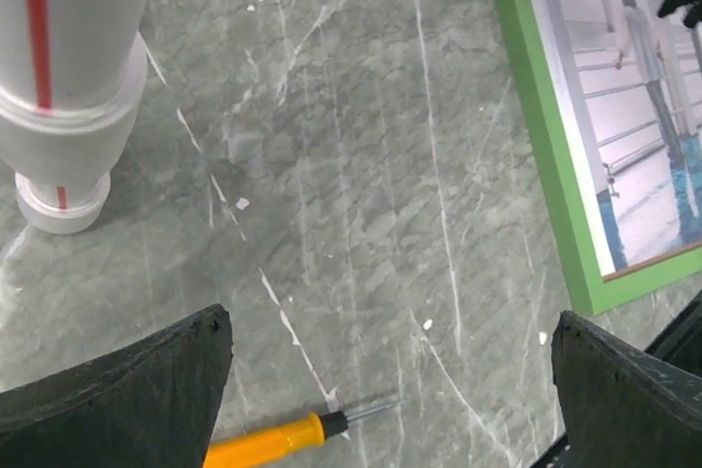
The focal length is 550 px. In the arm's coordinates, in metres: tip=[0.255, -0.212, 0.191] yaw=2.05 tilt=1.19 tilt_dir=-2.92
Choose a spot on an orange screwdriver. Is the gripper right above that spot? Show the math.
Orange screwdriver: at (251, 450)
Where the gripper would land: (224, 347)
Offset right in the picture: about 0.014 m
Offset up in the picture: about -0.053 m
Picture right, in the arm's axes = (cos(yaw), sin(yaw)) = (cos(2.05), sin(2.05)) = (-0.461, 0.887)
Picture up, in the arm's axes = (-sin(yaw), cos(yaw)) = (-0.887, -0.461)
Move = offset right * picture right + offset up * picture up = 0.014 * (-0.461, 0.887) + (-0.053) * (-0.887, -0.461) = (0.041, 0.037) m
New position = tip + move = (0.255, -0.212) + (0.041, 0.037) = (0.296, -0.175) m
Distance to move = sqrt(0.041^2 + 0.037^2) = 0.055 m
Lined up (within 0.02 m)? 0.055 >= 0.02, so no
